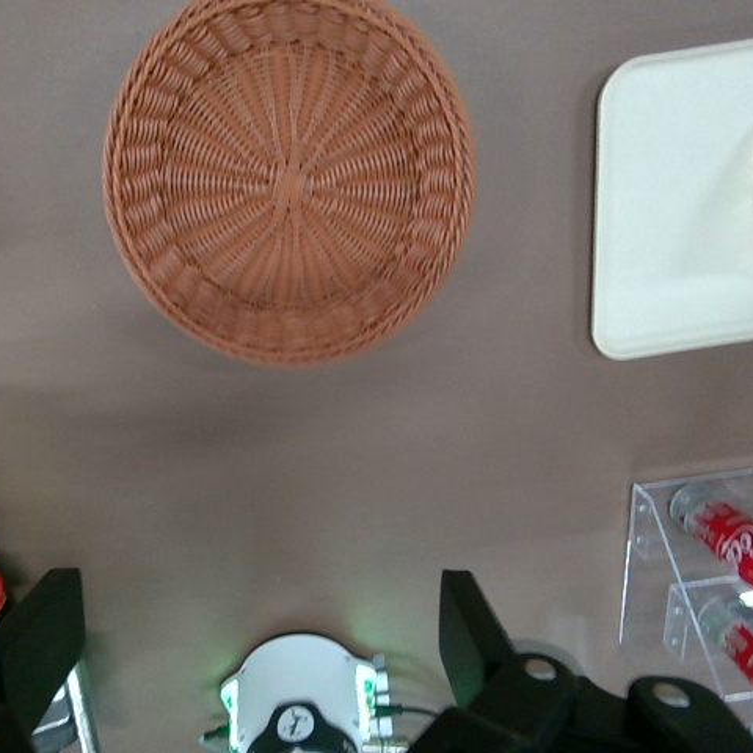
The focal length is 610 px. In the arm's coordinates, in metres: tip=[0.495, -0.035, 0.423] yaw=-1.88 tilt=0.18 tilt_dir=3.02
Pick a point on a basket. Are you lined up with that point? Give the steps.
Basket: pixel (292, 145)
Spot straight below the gripper: (279, 288)
Gap right in the image ≈ 0.014 m
Gap up in the image ≈ 0.121 m
Image right, in the arm's axes = (cos(yaw), sin(yaw)) = (cos(-1.88), sin(-1.88)) = (-0.304, -0.953)
Image up, in the arm's axes = (-sin(yaw), cos(yaw)) = (0.953, -0.304)
Move = gap right · image right + gap up · image up = 0.014 · (-0.304, -0.953) + 0.121 · (0.953, -0.304) = (0.111, -0.050) m
New position = tip + move = (0.495, -0.035) + (0.111, -0.050) = (0.606, -0.085) m
Length of the move = √(0.111² + (-0.050)²) = 0.122 m
Lined up (within 0.02 m)? 0.122 ≥ 0.02, so no
